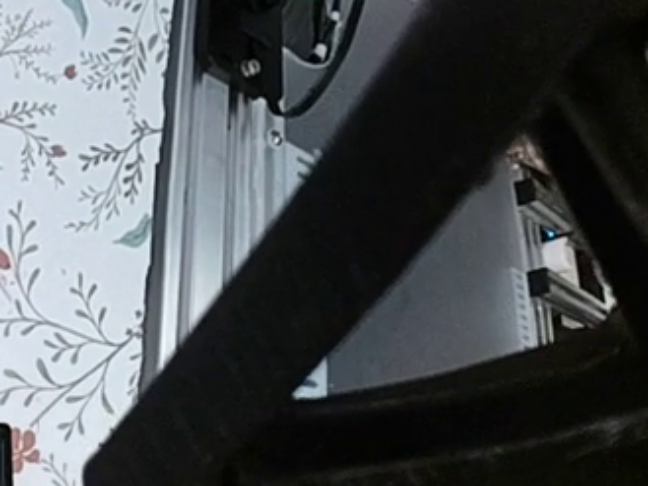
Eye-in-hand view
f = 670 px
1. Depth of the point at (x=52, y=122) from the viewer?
I'd estimate 28.8 centimetres.
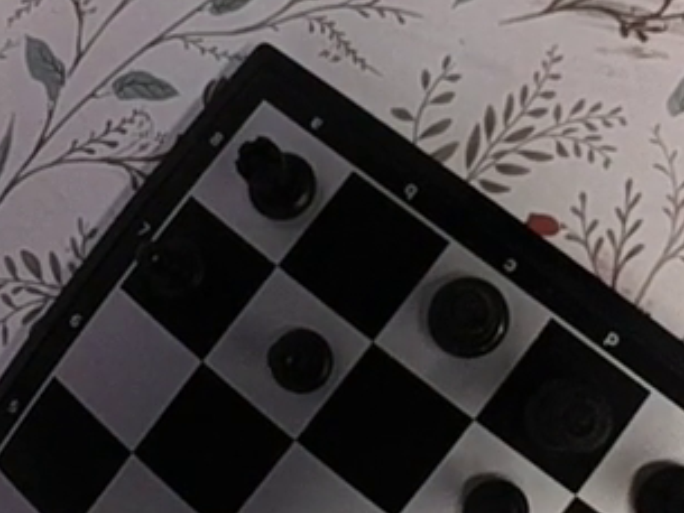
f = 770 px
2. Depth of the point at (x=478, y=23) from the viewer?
I'd estimate 21.8 centimetres.
